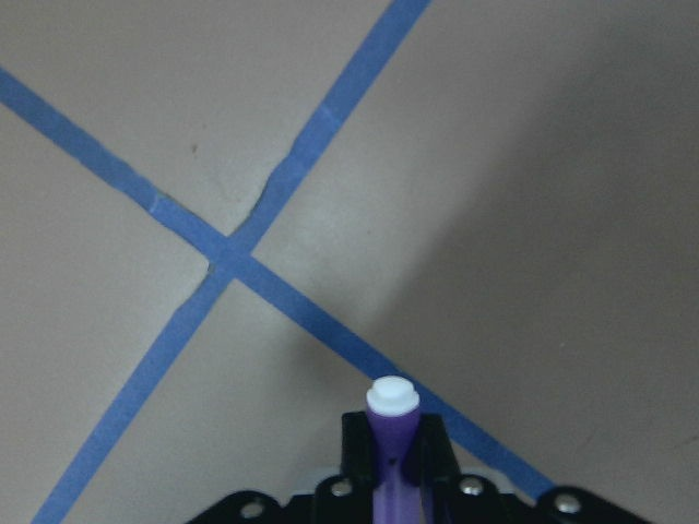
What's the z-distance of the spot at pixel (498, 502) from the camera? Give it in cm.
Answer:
10.6 centimeters.
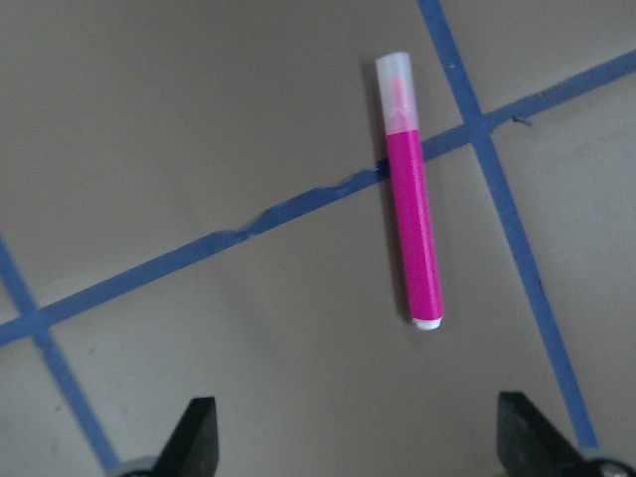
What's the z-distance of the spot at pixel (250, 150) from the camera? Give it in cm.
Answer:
22.6 centimeters.
